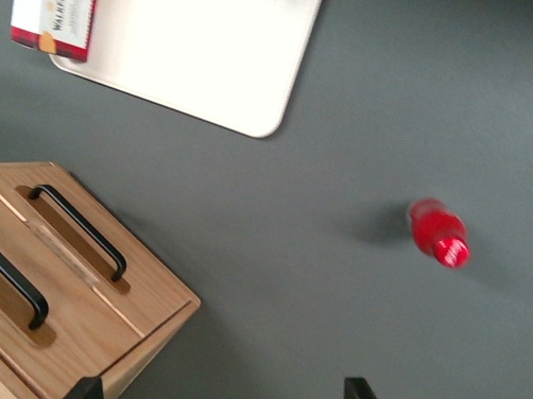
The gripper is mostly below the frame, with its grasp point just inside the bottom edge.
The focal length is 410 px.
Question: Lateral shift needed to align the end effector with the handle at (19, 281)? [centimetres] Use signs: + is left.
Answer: +21

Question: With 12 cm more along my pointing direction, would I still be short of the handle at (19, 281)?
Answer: yes

